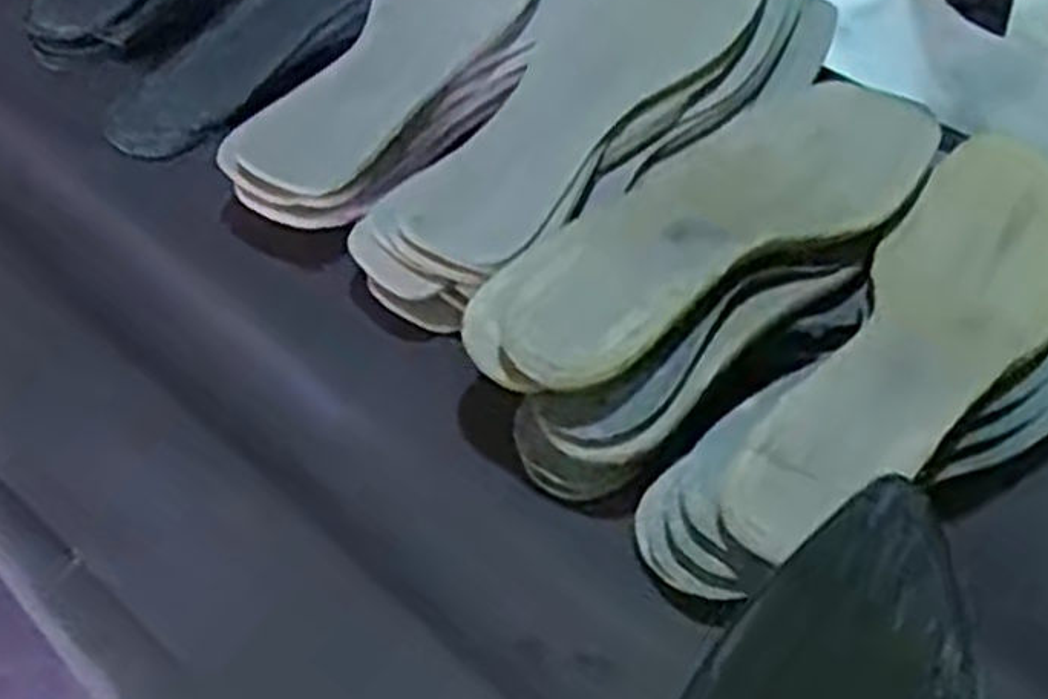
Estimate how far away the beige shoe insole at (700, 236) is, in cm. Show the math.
Opposite edges: (474, 365), (922, 110)
Physical size ≈ 21.8 cm
Size in pixels = √((922 - 474)² + (365 - 110)²) = 515 px
Focal length ≈ 1130 px
Distance = focal length · physical size / size in pixels = 1130 · 21.8 / 515 = 47.8 cm
